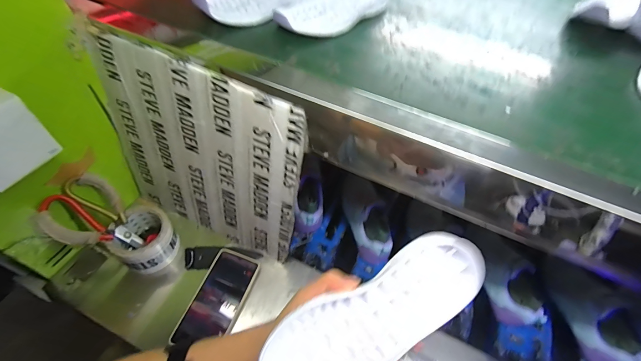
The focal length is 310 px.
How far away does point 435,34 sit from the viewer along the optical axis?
0.478 m

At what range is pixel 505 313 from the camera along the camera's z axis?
0.566 m

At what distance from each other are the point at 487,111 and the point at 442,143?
101mm

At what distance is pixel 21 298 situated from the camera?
1.136 meters

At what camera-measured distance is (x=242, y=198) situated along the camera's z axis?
507 millimetres

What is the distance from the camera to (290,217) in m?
0.484

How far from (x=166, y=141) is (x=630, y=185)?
0.584 metres

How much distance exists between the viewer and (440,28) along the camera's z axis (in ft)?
1.605

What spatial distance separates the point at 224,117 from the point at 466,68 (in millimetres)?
330

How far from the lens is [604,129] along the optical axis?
0.368 meters

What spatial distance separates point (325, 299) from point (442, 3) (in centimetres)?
53.2

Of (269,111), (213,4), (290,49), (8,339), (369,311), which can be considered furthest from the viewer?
(8,339)

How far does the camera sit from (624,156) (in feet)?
1.099

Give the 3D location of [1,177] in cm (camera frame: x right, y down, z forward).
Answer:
(-40.7, -0.4, 39.7)

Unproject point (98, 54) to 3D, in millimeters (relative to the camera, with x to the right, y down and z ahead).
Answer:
(-327, -185, 459)

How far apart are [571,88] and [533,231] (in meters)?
0.456

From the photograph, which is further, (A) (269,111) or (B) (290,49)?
(B) (290,49)

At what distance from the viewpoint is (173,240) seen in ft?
1.856

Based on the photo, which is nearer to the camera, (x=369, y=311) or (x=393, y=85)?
(x=369, y=311)

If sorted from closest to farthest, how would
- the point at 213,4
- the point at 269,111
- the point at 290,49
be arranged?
the point at 269,111 → the point at 290,49 → the point at 213,4

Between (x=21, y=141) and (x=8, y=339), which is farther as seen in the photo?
(x=8, y=339)

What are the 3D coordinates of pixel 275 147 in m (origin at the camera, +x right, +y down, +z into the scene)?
(-0.058, -0.043, 0.405)

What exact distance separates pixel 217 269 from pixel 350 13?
0.479 meters
